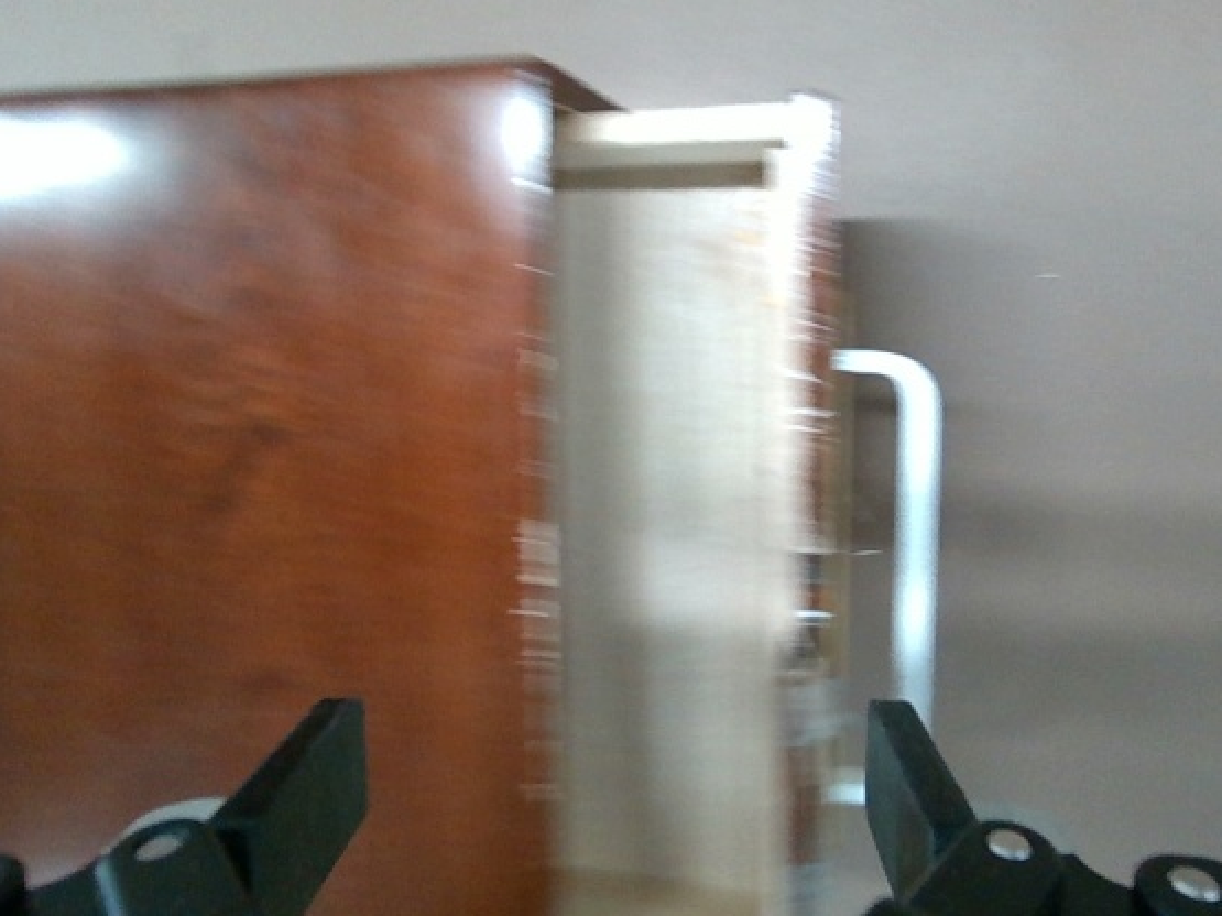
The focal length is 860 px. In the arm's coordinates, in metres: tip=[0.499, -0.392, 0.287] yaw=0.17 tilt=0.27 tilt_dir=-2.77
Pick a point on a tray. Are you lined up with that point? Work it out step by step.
Tray: pixel (677, 522)
Where the gripper would land: (747, 519)
Error right in the image ~ -0.026 m
Error up in the image ~ -0.003 m
Image right, in the arm's axes = (cos(yaw), sin(yaw)) = (cos(0.17), sin(0.17)) = (0.986, 0.169)
Image up, in the arm's axes = (-sin(yaw), cos(yaw)) = (-0.169, 0.986)
Move = error right * image right + error up * image up = -0.026 * (0.986, 0.169) + (-0.003) * (-0.169, 0.986) = (-0.025, -0.007) m
New position = tip + move = (0.499, -0.392) + (-0.025, -0.007) = (0.474, -0.399) m
Distance to move = sqrt((-0.025)**2 + (-0.007)**2) = 0.026 m
Lined up (within 0.02 m)? 0.026 >= 0.02, so no
